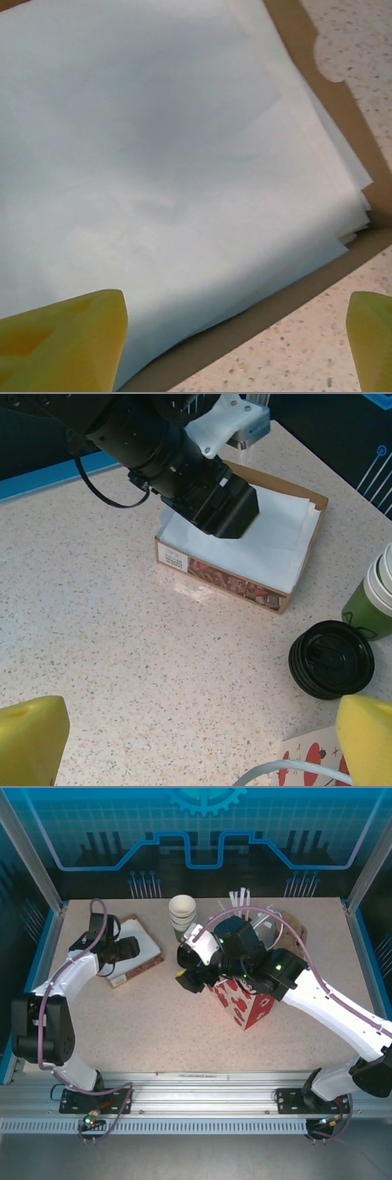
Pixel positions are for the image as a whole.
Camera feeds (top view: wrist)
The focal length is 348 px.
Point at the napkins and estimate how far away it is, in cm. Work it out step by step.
Pixel: (125, 146)
Endpoints: (11, 8), (202, 329)
Apparent size = sqrt((202 - 11)^2 + (329 - 8)^2) = 374 px
Physical size: about 20.2 cm
Depth = focal length * physical size / apparent size = 348 * 20.2 / 374 = 18.8 cm
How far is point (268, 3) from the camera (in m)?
0.221
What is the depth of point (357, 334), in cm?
8.7
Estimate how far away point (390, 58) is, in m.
0.277
